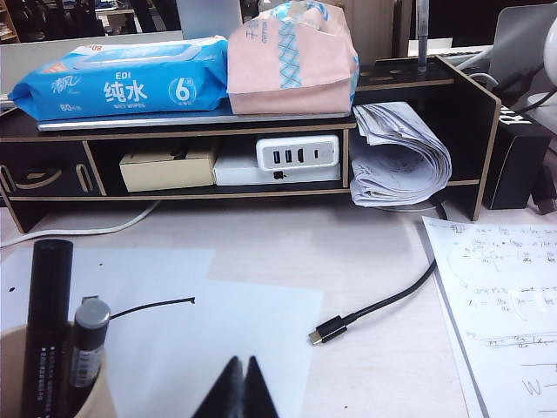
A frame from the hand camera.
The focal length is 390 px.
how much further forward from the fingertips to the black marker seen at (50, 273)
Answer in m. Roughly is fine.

Something like 0.06 m.

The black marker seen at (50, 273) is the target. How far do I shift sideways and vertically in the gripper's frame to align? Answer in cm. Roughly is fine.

Move the gripper 9 cm left and 3 cm down.

